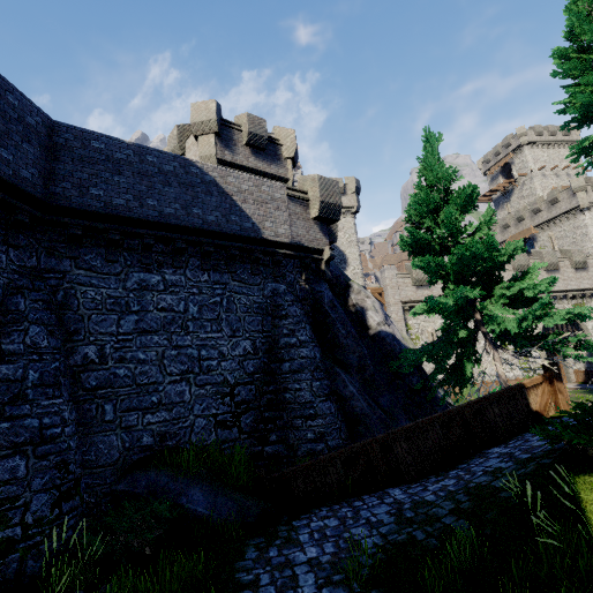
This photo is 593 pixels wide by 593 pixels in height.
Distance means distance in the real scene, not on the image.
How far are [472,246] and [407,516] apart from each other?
7.87 metres

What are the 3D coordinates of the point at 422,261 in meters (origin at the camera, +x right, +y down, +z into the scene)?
(4.17, -1.22, 12.65)

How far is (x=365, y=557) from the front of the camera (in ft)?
21.9

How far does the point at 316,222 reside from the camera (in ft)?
51.4

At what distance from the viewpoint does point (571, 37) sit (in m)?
17.8

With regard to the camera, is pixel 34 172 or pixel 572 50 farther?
pixel 572 50

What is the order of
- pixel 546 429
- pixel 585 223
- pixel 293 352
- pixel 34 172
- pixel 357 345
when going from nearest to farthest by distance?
pixel 546 429
pixel 34 172
pixel 293 352
pixel 357 345
pixel 585 223

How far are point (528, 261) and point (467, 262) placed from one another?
2883 cm

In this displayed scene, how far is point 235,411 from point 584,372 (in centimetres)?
3812

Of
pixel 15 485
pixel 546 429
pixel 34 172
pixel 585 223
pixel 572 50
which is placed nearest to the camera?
pixel 15 485

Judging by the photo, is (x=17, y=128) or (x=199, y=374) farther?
(x=199, y=374)

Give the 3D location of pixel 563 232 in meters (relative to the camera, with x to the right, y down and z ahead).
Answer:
(35.59, -8.81, 52.02)

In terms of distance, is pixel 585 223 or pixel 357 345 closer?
pixel 357 345

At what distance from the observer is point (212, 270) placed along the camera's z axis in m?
12.4

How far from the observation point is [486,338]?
42.3 feet

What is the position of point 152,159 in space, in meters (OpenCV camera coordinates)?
(-4.59, -4.37, 11.16)

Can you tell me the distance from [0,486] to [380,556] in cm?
690

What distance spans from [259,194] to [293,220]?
182 cm

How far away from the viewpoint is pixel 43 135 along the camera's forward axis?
29.5ft

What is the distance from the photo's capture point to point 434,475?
9805 mm

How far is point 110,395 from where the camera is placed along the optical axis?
379 inches

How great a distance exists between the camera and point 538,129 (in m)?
62.9

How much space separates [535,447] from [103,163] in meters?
13.1
